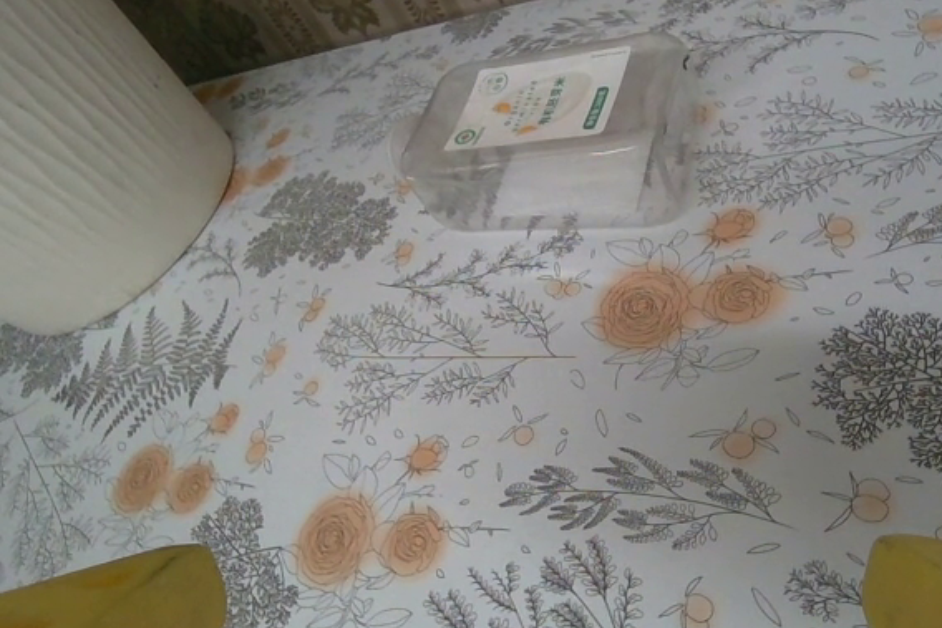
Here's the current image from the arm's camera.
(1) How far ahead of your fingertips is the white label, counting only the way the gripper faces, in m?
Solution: Around 0.261 metres.
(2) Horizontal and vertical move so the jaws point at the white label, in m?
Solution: Right: 0.009 metres, up: 0.038 metres.
